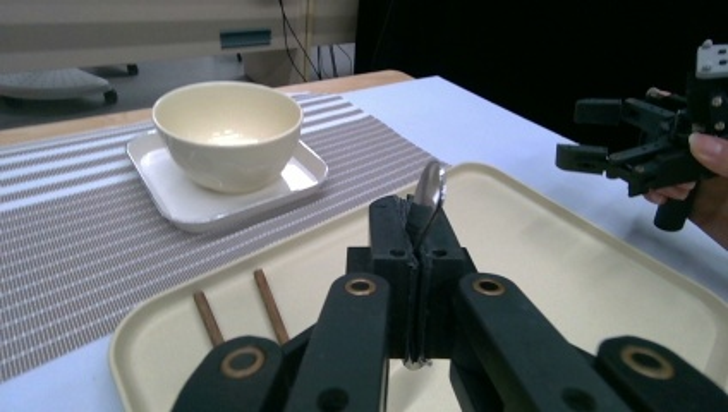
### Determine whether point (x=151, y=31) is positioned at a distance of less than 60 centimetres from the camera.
no

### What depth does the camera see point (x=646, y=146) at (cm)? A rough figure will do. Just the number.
31

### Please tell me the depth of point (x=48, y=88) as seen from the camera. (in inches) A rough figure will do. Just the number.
59

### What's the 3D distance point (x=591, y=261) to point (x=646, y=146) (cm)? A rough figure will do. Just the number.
11

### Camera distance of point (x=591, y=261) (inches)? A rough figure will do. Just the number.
13

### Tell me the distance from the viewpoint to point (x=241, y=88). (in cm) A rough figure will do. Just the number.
36

